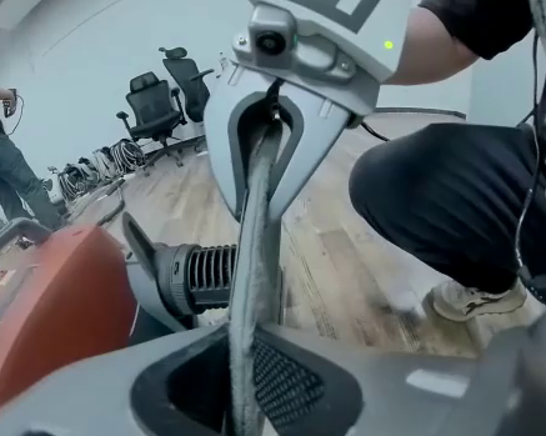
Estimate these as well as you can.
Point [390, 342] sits 37 centimeters from the camera.
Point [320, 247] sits 64 centimeters from the camera.
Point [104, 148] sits 185 centimeters from the camera.
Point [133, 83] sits 158 centimeters from the camera.
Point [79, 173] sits 171 centimeters from the camera.
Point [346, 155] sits 129 centimeters from the camera.
